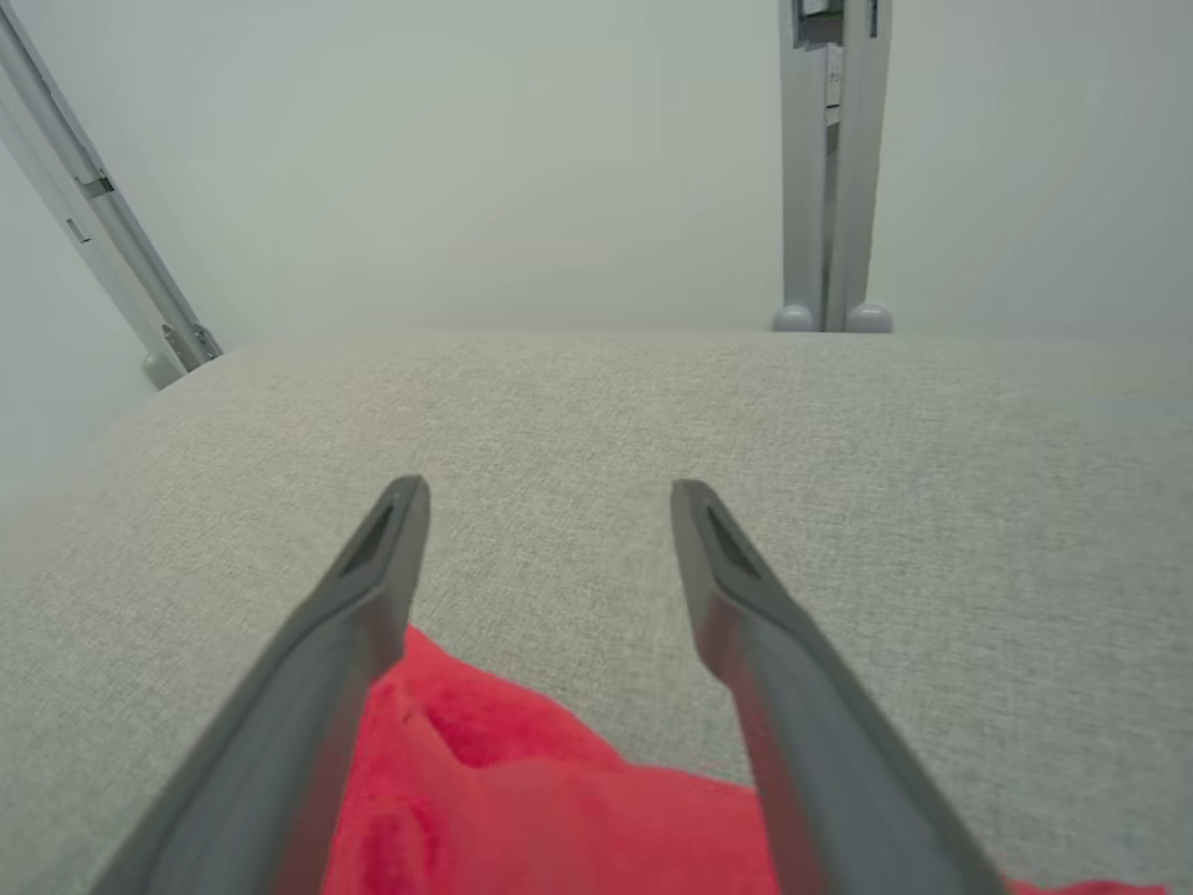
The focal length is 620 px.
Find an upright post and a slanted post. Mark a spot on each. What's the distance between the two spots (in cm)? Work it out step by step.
Upright post: at (833, 162), depth ≈ 52.8 cm
Slanted post: at (92, 211), depth ≈ 86.6 cm
Offset in the image plane ≈ 89.8 cm
Depth offset = 86.6 − 52.8 = 33.8 cm
Straight-line distance = √(offset in the image plane² + depth offset²) = √(89.8² + 33.8²) = 96.0 cm
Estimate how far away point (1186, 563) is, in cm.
18.1
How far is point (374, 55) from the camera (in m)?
0.63
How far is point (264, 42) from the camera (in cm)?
66.3
